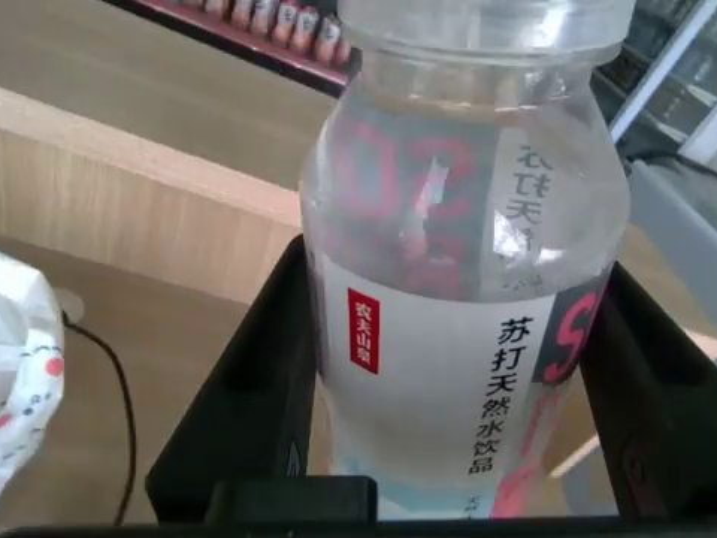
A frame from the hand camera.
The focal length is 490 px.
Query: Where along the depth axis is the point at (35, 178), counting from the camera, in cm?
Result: around 50.0 centimetres
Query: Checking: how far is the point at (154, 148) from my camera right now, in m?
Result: around 0.288 metres
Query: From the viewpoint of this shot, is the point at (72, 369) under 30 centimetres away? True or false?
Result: false
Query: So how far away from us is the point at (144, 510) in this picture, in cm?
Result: around 40.3 centimetres
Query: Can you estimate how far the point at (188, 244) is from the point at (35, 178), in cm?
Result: around 15.4 centimetres
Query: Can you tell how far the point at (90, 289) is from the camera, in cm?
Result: around 53.9 centimetres
